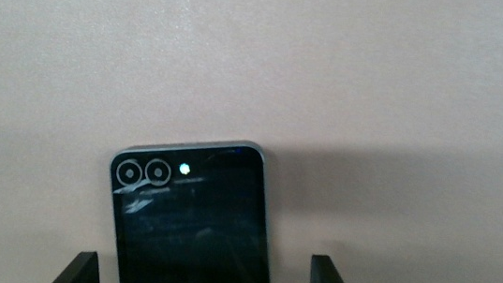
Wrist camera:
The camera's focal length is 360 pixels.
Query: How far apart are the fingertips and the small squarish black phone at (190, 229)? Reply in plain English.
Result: From the end effector fingertips to the small squarish black phone at (190, 229) it is 1.8 centimeters.
